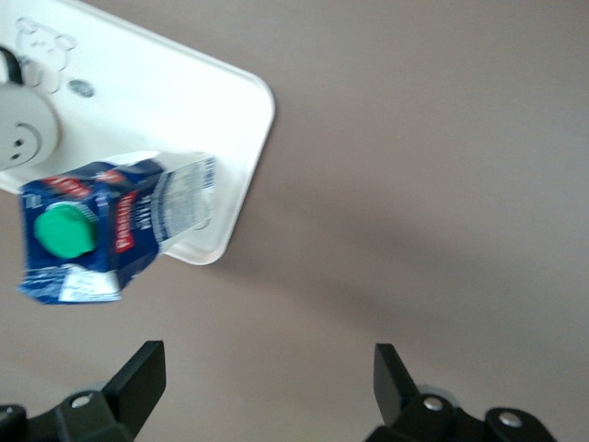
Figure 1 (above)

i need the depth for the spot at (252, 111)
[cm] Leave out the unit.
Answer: 36.5
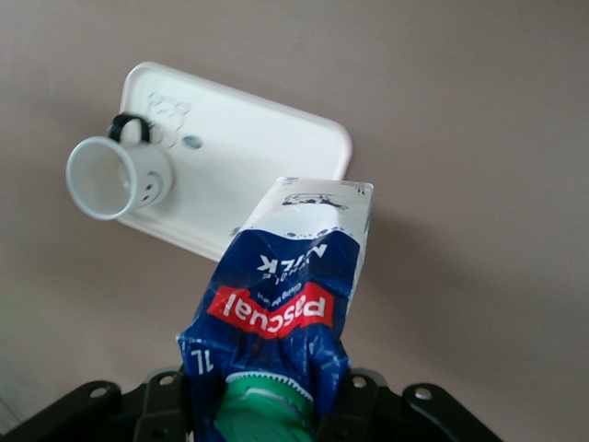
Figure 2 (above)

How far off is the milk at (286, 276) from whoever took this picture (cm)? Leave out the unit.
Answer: 13.5
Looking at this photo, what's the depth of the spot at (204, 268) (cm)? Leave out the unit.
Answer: 51.1
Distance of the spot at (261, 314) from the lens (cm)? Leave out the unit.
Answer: 12.1
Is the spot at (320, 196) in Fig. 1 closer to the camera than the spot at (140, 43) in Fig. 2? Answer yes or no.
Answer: Yes.
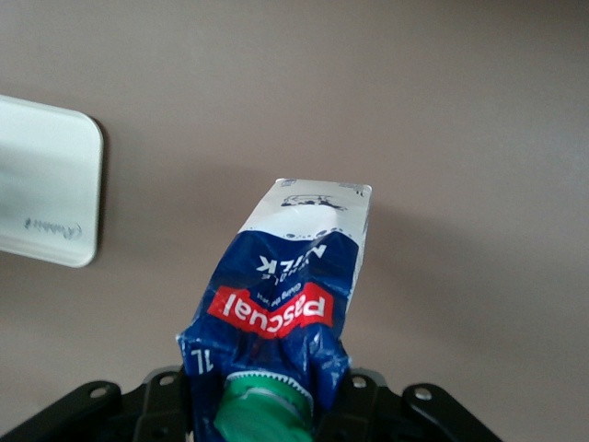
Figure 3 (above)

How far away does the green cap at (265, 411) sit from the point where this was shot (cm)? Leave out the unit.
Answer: 10.2
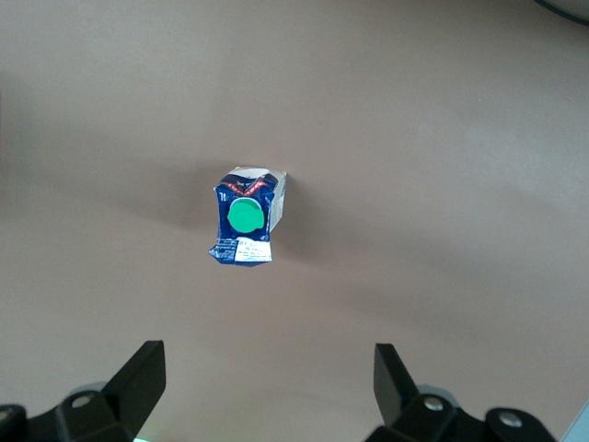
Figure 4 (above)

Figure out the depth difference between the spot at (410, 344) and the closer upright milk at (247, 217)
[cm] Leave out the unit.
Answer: 25.1
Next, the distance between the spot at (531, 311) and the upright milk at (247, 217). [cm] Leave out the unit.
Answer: 50.8
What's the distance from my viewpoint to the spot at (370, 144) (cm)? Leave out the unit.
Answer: 51.0
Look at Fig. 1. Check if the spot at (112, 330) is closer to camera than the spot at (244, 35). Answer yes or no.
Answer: No.
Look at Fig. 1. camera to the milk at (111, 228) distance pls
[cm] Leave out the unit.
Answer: 22.1
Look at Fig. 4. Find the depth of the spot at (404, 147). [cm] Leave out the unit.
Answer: 51.0
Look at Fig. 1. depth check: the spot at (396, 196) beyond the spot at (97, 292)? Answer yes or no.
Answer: Yes.
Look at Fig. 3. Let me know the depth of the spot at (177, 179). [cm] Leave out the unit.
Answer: 48.3
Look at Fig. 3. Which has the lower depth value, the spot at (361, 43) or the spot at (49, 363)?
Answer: spot at (361, 43)
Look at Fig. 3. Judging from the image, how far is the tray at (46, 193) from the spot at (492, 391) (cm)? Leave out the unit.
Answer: 69.7
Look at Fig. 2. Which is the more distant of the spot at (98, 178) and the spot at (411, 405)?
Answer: spot at (98, 178)
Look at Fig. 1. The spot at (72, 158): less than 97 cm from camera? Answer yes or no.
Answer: Yes.
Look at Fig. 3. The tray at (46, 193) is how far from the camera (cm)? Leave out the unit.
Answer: 50.3
